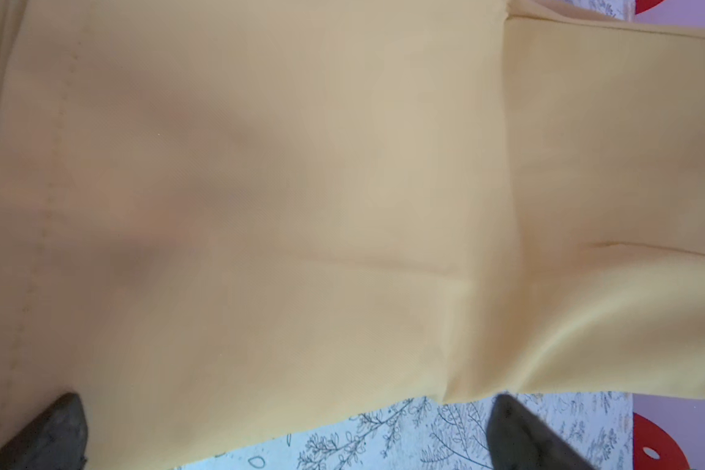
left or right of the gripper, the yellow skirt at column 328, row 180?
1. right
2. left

1

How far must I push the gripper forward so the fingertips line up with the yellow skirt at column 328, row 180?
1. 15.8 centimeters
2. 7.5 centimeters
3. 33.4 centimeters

2

